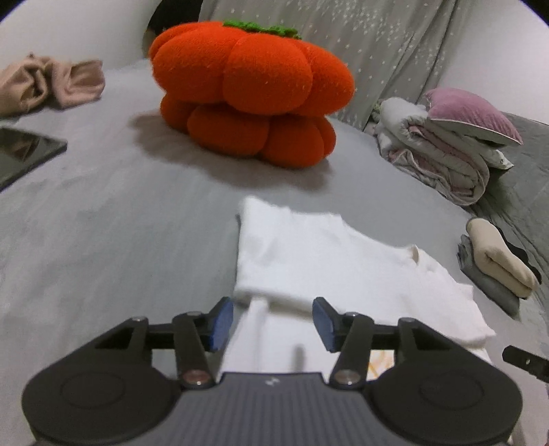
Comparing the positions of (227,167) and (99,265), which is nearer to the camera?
(99,265)

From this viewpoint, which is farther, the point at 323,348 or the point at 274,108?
the point at 274,108

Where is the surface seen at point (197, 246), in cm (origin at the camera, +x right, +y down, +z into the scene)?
(-6.7, 0.4, 22.2)

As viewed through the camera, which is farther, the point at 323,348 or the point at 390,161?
the point at 390,161

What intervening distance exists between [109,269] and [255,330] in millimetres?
119

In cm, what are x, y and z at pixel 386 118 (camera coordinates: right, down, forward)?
(50.6, -54.9, 96.6)

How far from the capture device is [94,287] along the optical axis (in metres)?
0.151

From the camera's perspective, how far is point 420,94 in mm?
1764

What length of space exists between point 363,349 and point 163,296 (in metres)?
0.146

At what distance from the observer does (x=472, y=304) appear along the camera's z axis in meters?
0.289

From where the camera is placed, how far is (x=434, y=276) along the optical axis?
12.69 inches

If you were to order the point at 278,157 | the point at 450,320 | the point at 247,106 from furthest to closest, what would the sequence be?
the point at 278,157 → the point at 247,106 → the point at 450,320

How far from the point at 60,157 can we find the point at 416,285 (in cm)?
50.2

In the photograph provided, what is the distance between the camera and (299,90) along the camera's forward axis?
0.962ft

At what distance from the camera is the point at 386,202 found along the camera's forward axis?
1.640 ft

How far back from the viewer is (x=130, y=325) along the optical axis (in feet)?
0.279

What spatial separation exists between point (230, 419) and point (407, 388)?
43 millimetres

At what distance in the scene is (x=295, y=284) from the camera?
208mm

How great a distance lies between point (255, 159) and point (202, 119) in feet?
0.373

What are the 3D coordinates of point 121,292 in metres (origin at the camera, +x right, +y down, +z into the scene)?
(-0.108, 0.036, 0.159)

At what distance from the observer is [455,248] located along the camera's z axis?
0.469 m

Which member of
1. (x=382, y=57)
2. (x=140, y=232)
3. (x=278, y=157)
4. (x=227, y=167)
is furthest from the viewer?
(x=382, y=57)

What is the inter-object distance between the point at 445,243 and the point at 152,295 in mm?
553
